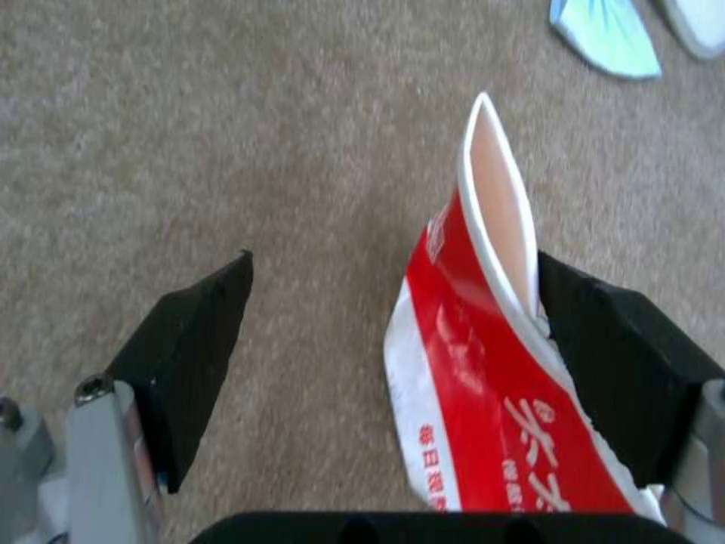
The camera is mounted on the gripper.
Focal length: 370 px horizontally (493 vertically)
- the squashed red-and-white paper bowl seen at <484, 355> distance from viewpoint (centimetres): 14
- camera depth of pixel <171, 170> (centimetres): 19
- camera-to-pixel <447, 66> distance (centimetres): 27
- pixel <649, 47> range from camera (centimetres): 35
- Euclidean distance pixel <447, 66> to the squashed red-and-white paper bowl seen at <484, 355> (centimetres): 18
